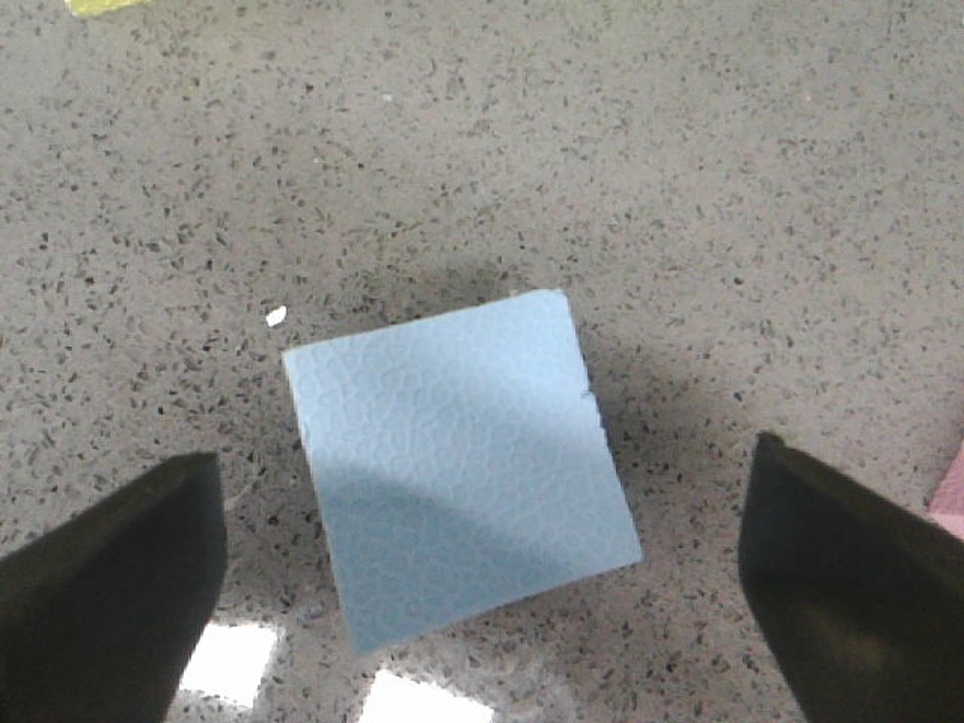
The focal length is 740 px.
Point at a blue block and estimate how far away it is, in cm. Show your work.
Position in the image: (463, 473)
Endpoints: (416, 321), (499, 604)
Span in the image = √((499 − 416)² + (604 − 321)²) = 295 px
Physical span ≈ 5.7 cm
Depth = focal length × physical span ÷ span in the image = 740 × 5.7 ÷ 295 = 14.3 cm
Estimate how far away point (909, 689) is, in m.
0.071
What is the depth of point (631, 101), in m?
0.237
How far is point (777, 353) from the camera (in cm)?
23.0
